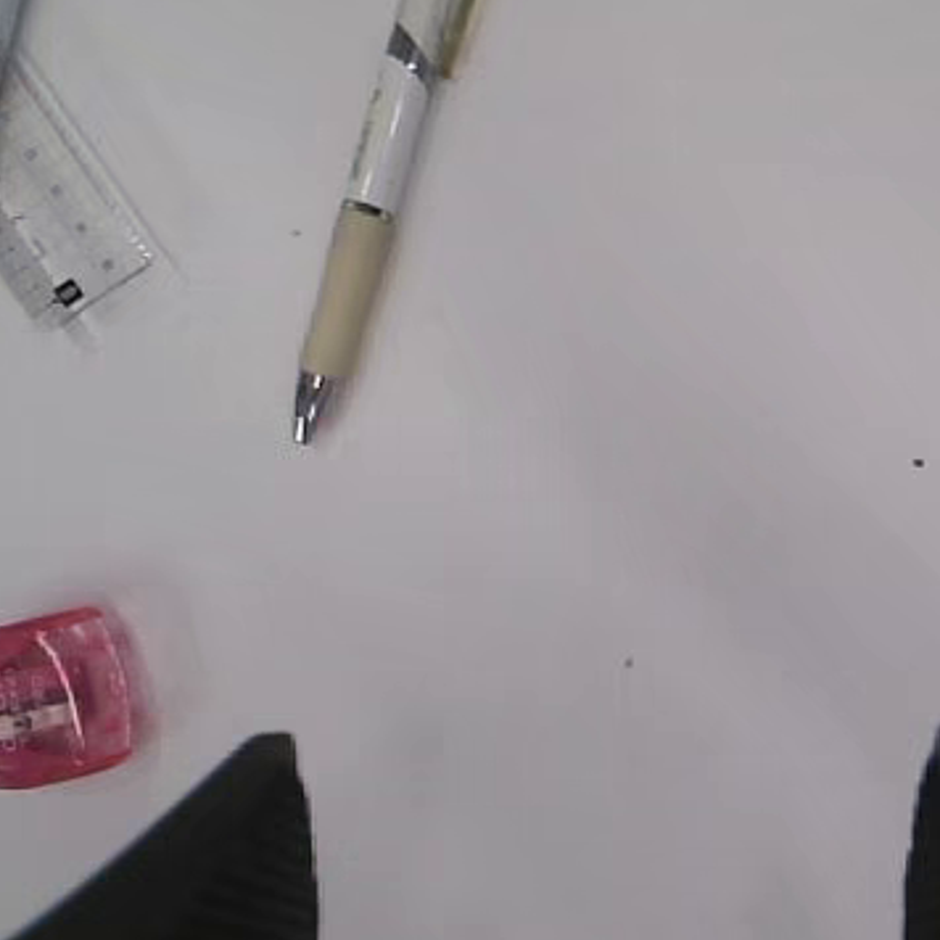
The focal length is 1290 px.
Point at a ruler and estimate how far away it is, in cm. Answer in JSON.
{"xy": [43, 215], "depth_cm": 29.7}
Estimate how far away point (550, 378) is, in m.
0.30
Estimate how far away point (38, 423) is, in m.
0.30
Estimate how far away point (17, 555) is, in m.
0.30
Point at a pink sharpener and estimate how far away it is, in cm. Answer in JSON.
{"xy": [27, 698], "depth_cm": 28.4}
